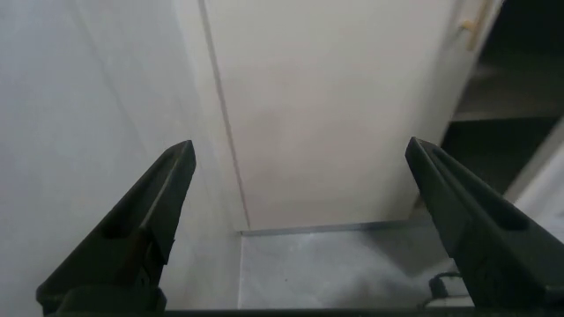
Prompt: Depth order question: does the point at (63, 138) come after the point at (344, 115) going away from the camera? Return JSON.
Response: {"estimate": false}

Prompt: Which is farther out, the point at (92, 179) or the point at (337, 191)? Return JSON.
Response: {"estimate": "point at (337, 191)"}

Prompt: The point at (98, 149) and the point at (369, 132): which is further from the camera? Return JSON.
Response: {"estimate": "point at (369, 132)"}

